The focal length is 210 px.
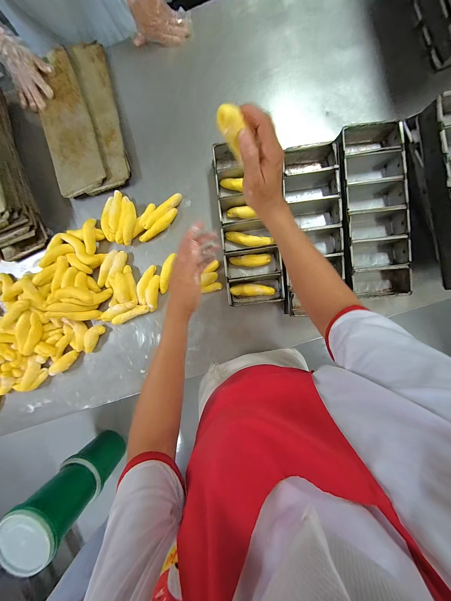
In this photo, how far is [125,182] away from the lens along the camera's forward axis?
672 millimetres

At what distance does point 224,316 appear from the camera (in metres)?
0.65

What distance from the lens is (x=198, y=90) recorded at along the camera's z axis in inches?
26.26

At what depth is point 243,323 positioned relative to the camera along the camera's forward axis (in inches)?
25.72

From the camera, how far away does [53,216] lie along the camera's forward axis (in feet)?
2.29

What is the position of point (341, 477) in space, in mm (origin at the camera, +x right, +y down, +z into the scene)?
(102, 155, 180)

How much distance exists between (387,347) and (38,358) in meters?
0.93

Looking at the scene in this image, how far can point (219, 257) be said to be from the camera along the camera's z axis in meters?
0.64

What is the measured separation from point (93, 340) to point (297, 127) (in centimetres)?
93.6

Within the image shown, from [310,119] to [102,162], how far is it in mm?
668

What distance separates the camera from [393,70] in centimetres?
72.1

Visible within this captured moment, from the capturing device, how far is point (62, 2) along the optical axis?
0.69 metres

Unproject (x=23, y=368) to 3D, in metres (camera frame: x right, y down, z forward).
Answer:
(-0.663, 0.224, 0.676)

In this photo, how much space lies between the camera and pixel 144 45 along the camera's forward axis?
26.86 inches

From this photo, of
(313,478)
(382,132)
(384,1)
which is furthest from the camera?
(384,1)

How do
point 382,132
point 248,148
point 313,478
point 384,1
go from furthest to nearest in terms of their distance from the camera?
point 384,1, point 382,132, point 248,148, point 313,478

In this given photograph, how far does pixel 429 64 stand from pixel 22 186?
1302 millimetres

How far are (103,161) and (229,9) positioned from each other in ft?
2.11

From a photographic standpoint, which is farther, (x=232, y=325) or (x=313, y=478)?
(x=232, y=325)

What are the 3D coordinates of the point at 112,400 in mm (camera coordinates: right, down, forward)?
(-381, 336, 691)

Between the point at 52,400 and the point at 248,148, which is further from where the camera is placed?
the point at 52,400

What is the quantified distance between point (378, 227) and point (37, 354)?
3.743 feet

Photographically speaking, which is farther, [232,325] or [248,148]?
[232,325]
